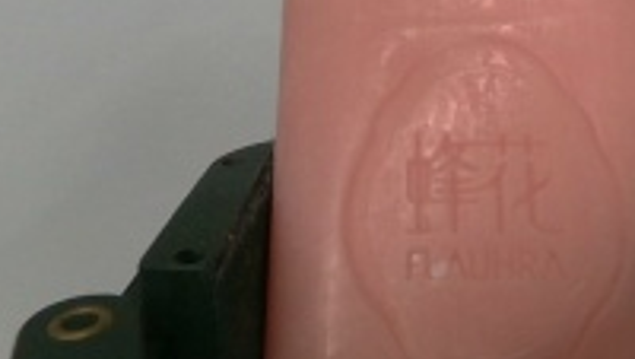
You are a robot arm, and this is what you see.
additional distance point 112,268 beyond point 452,306: 9.5 centimetres
point 411,20–point 112,268 distance: 11.4 centimetres
point 411,20 depth from viewpoint: 8.3 centimetres
camera depth of point 630,287: 7.5 centimetres
spatial distance point 630,287 to point 452,306: 2.0 centimetres
depth to point 315,17: 8.6 centimetres
